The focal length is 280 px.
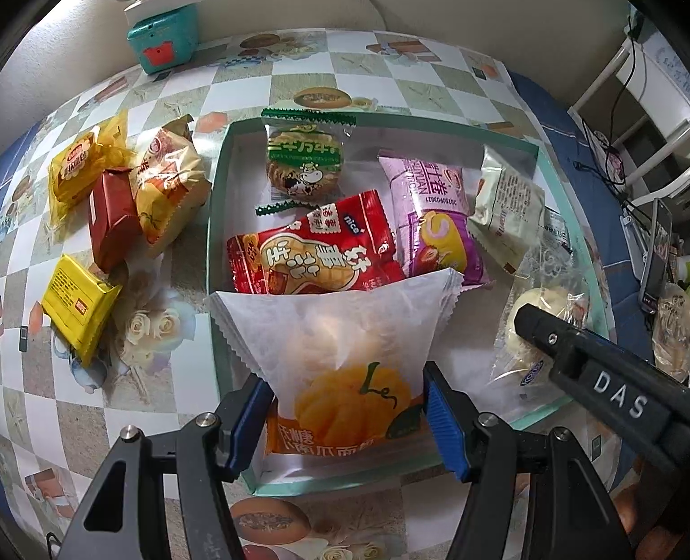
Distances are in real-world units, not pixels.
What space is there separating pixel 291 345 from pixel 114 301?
0.471 ft

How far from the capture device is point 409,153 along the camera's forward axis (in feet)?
0.684

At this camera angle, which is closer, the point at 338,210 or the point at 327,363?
the point at 327,363

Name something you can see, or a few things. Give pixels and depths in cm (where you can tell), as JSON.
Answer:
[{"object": "teal box", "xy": [163, 41]}, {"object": "beige pack", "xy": [509, 212], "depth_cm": 15.1}, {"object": "purple roll pack", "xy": [435, 221], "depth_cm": 14.6}, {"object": "orange bag", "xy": [168, 185], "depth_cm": 13.1}, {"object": "dark red box", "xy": [114, 216], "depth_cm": 12.4}, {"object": "white pumpkin-bread pack", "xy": [345, 346], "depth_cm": 9.1}]

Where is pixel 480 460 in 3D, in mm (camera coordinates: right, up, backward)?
(38, -50, -58)

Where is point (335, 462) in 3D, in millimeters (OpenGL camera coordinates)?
(-6, -105, -134)

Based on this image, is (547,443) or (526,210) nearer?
(547,443)

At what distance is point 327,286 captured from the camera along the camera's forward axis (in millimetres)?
128

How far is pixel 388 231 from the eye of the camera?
139 mm

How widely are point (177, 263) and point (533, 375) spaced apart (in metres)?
0.234

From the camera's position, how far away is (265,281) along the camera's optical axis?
0.436 feet

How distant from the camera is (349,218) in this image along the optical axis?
14.1cm

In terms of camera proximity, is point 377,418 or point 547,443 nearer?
point 547,443

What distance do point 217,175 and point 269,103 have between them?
0.118 meters

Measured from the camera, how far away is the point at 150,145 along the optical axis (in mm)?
143

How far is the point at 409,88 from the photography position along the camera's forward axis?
0.801 feet

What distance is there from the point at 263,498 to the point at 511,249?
21.8 centimetres

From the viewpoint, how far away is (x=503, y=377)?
0.140 m
